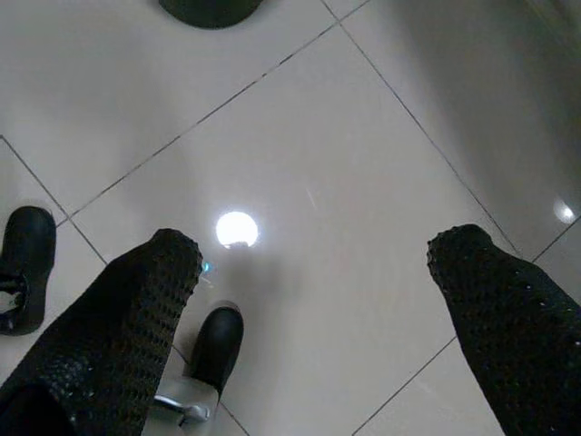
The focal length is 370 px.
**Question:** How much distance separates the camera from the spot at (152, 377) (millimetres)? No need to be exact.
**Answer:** It's 73 mm away.

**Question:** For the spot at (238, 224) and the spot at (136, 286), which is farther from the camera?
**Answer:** The spot at (238, 224) is farther.

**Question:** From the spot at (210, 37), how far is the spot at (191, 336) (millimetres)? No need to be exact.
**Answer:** 487 mm

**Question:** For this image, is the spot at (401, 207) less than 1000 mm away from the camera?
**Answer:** yes

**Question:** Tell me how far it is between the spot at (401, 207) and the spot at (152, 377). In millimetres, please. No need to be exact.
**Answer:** Around 604 mm, point to point.

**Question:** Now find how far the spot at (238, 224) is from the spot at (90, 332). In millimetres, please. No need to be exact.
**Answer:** Approximately 538 mm.

